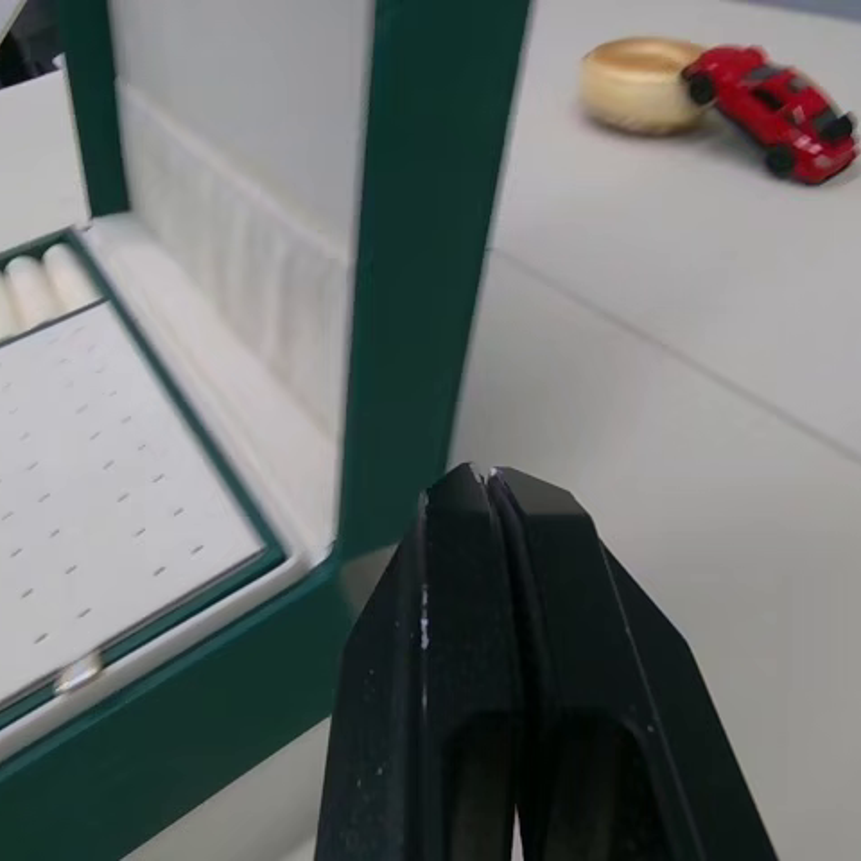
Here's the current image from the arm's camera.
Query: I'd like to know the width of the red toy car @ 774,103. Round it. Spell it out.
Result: Four centimetres
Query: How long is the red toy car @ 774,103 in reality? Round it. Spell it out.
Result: Ten centimetres
